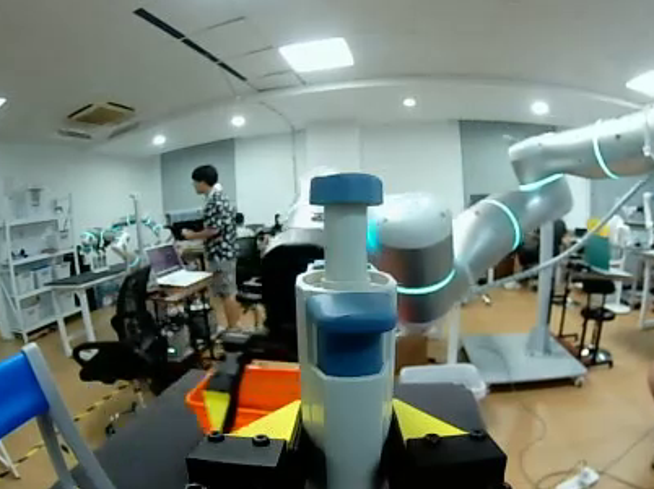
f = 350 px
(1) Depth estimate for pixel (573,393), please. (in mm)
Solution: Its depth is about 1612 mm.
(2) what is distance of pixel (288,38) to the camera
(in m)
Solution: It's 2.521 m away.
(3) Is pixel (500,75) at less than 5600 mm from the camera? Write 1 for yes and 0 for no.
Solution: 1
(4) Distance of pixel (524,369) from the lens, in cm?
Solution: Its depth is about 187.4 cm.
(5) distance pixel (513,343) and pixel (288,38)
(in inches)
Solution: Roughly 120.0 in.
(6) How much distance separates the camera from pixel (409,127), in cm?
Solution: Estimated at 504.8 cm.
